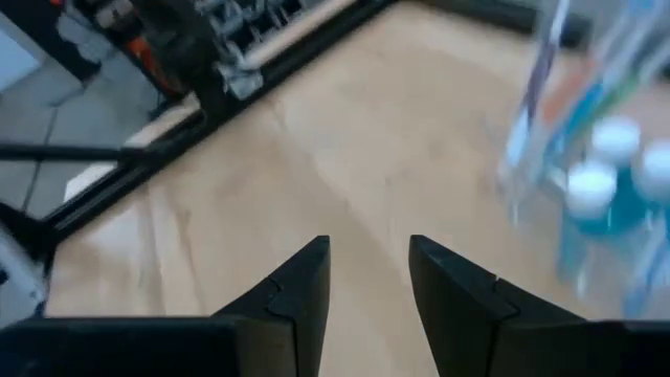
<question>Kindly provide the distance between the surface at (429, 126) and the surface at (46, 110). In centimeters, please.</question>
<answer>~482.2 centimeters</answer>
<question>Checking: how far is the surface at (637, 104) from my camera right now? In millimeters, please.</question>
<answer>~305 millimeters</answer>
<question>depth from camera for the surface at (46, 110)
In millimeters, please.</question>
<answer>~3753 millimeters</answer>
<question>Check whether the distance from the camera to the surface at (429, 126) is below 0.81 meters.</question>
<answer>yes</answer>
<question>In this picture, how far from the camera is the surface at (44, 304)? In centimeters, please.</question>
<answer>~47.2 centimeters</answer>
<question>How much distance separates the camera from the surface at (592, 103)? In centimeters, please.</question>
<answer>~20.2 centimeters</answer>
